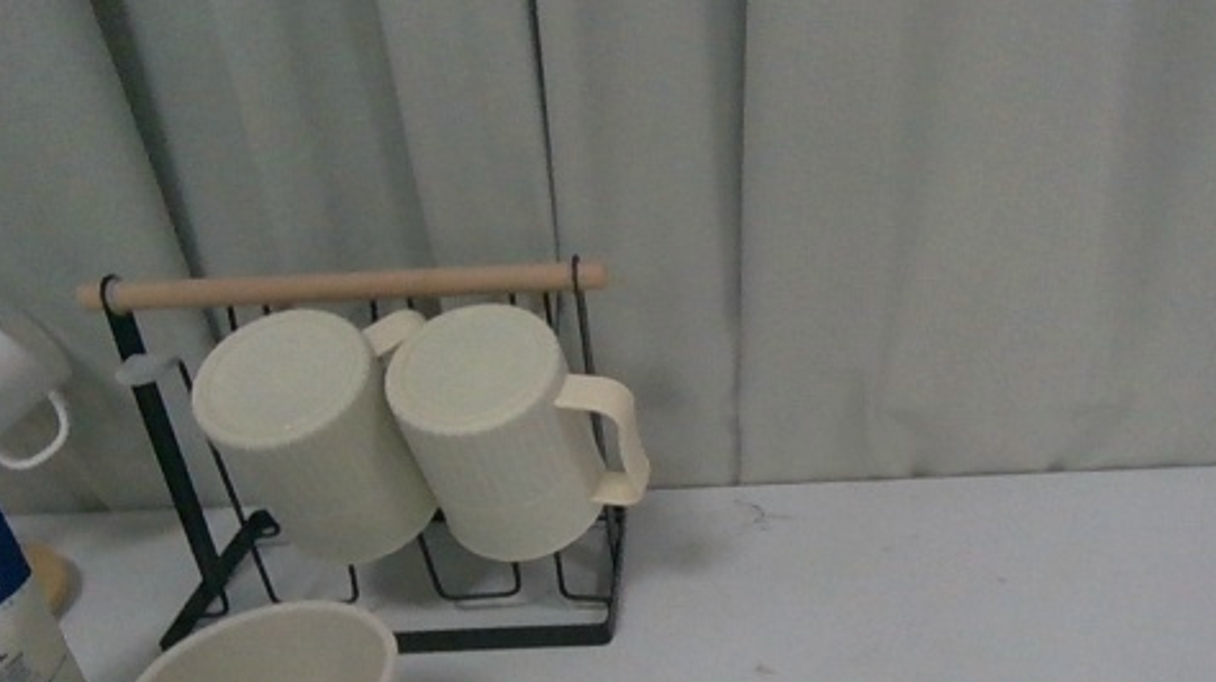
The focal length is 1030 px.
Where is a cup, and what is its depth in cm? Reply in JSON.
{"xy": [491, 408], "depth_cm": 41.5}
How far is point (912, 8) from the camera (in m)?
0.477
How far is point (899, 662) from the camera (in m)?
0.502
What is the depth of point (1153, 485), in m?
0.641
